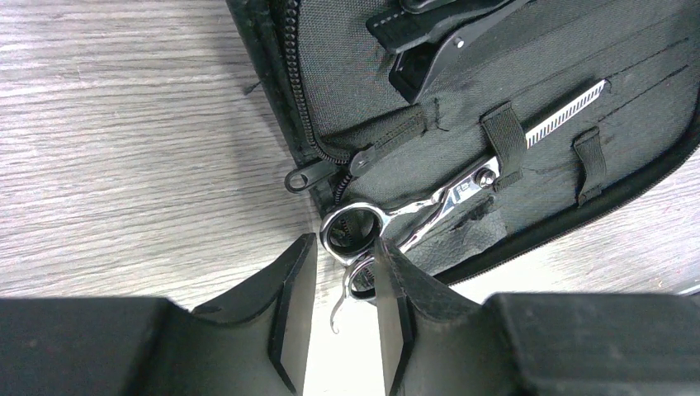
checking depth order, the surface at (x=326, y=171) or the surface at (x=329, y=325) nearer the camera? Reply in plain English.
Of the surface at (x=329, y=325) and the surface at (x=326, y=171), the one nearer the lens is the surface at (x=326, y=171).
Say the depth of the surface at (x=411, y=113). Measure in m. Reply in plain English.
The camera sees the surface at (x=411, y=113) at a depth of 0.130 metres.
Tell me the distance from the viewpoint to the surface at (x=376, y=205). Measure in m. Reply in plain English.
The range from the camera to the surface at (x=376, y=205) is 0.149 metres.
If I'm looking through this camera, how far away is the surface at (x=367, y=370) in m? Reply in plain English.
Relative to the camera, the surface at (x=367, y=370) sits at a depth of 0.218 metres.
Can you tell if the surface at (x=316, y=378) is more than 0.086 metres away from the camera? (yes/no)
yes
